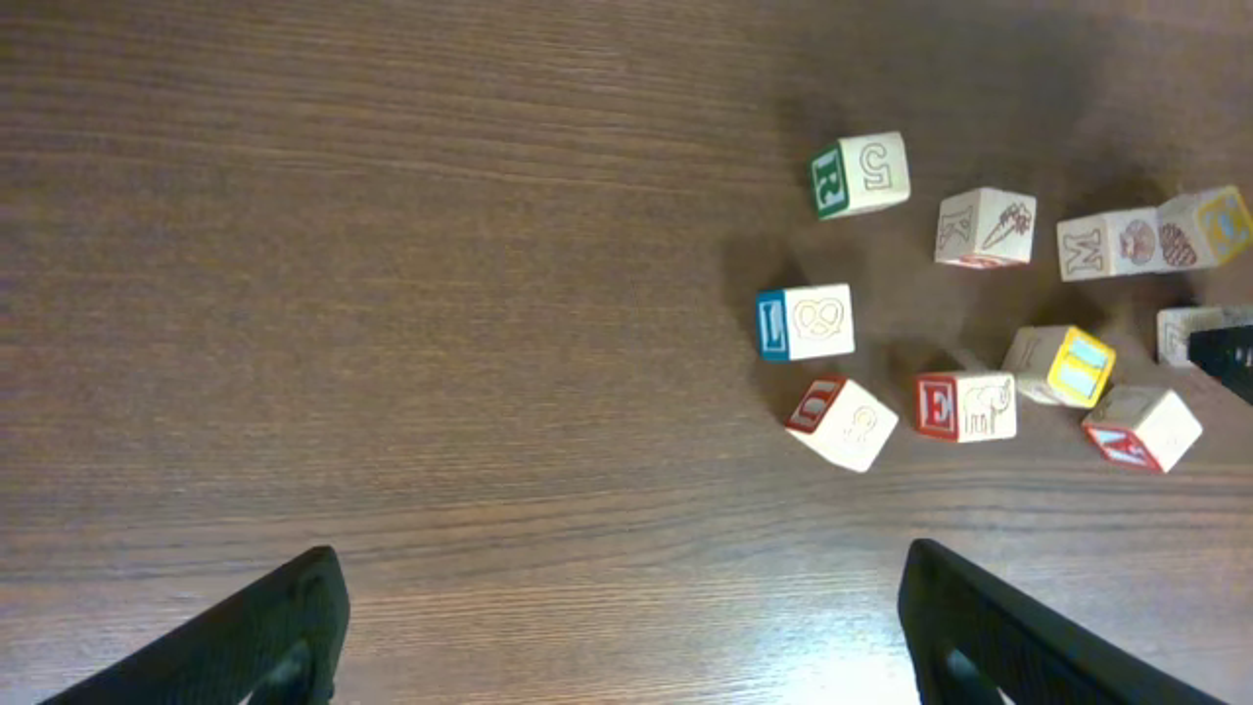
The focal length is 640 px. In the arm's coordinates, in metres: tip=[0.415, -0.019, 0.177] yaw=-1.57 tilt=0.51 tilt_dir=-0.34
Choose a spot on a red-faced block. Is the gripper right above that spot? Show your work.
Red-faced block: pixel (936, 384)
Spot straight below the gripper: (548, 439)
Gap right in the image ≈ 0.180 m
Gap up in the image ≈ 0.025 m
Image right, in the arm's axes = (cos(yaw), sin(yaw)) = (cos(-1.57), sin(-1.57)) = (0.001, -1.000)
Image up, in the arm's axes = (-sin(yaw), cos(yaw)) = (1.000, 0.001)
Move = gap right × image right + gap up × image up = 0.180 × (0.001, -1.000) + 0.025 × (1.000, 0.001) = (0.025, -0.180) m
Target = tip + move = (0.415, -0.019) + (0.025, -0.180) = (0.440, -0.199) m
Distance to move = √(0.025² + (-0.180)²) = 0.182 m
Lined up (within 0.02 m)? 0.182 ≥ 0.02, so no
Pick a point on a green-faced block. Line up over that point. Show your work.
Green-faced block: pixel (829, 163)
Spot straight below the gripper: (548, 439)
Gap right in the image ≈ 0.121 m
Gap up in the image ≈ 0.124 m
Image right, in the arm's axes = (cos(yaw), sin(yaw)) = (cos(-1.57), sin(-1.57)) = (0.001, -1.000)
Image up, in the arm's axes = (-sin(yaw), cos(yaw)) = (1.000, 0.001)
Move = gap right × image right + gap up × image up = 0.121 × (0.001, -1.000) + 0.124 × (1.000, 0.001) = (0.124, -0.121) m
Target = tip + move = (0.415, -0.019) + (0.124, -0.121) = (0.539, -0.140) m
Distance to move = √(0.124² + (-0.121)²) = 0.173 m
Lined up before the move (within 0.02 m)? 0.173 ≥ 0.02, so no
